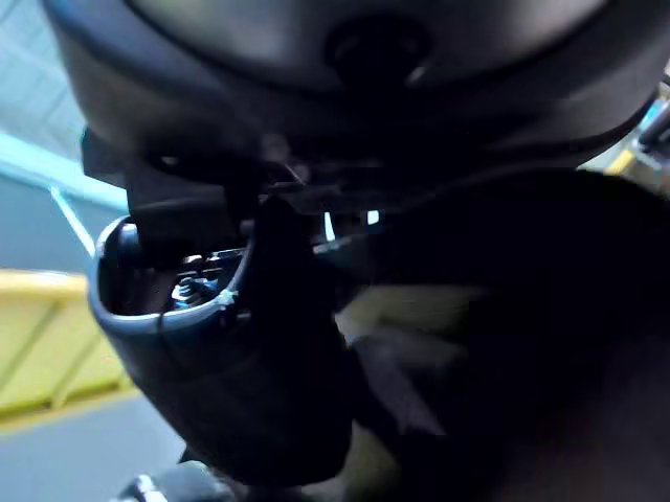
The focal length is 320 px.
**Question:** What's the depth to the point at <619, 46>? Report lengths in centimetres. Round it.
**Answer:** approx. 4 centimetres

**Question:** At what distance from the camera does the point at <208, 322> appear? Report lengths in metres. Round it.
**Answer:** approx. 0.04 metres

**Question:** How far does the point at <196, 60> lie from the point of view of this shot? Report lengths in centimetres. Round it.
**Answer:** approx. 4 centimetres

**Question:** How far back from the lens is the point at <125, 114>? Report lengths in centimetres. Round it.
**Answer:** approx. 5 centimetres

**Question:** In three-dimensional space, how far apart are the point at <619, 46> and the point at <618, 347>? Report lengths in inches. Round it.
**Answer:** approx. 2 inches

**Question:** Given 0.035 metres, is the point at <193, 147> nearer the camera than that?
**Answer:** nope

